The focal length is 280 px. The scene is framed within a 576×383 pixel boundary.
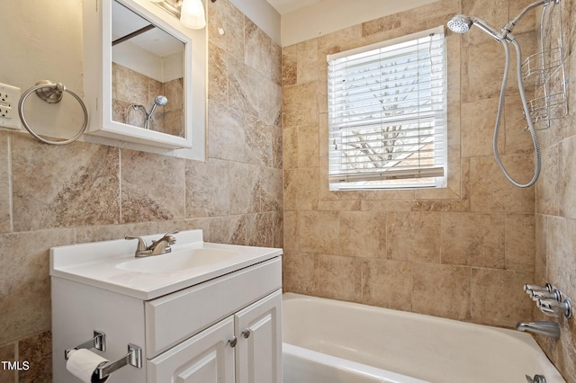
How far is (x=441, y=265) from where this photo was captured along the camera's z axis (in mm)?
1728

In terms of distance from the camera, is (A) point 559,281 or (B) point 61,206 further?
(A) point 559,281

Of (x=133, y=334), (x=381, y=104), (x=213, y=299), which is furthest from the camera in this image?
(x=381, y=104)

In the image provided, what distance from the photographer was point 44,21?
95 cm

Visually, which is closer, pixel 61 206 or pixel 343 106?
pixel 61 206

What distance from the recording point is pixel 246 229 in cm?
185

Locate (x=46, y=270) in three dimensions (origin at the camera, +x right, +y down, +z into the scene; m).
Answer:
(-0.81, 0.26, 0.94)

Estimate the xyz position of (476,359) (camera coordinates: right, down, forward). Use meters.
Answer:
(1.04, 0.93, 1.56)

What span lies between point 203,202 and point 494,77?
5.87ft

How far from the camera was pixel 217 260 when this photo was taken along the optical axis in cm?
127

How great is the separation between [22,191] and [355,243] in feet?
5.71

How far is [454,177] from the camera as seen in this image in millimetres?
1697

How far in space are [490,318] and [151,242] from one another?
6.12ft

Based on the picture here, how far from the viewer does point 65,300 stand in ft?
2.94

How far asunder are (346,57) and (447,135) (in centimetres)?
88

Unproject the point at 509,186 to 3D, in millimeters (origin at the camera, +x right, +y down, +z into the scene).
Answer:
(1230, -27, 1562)

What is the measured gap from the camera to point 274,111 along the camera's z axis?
2180mm

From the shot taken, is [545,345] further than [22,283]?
Yes

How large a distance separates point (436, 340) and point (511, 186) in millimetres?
983

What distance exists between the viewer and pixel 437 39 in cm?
174

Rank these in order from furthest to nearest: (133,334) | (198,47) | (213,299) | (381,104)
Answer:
(381,104) → (198,47) → (213,299) → (133,334)

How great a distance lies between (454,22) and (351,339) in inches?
75.4

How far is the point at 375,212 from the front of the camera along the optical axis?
1909 millimetres
